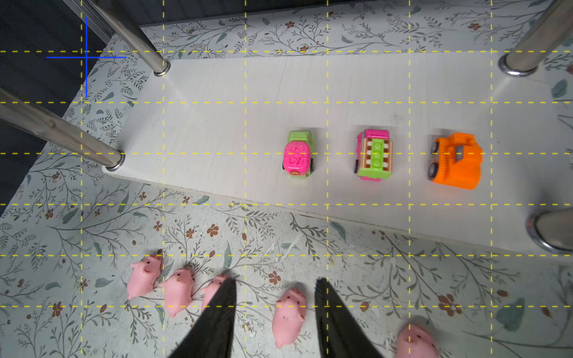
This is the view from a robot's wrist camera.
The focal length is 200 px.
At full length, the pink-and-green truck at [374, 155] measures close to 4.3 cm.
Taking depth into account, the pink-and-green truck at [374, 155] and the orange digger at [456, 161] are 6.2 cm apart.
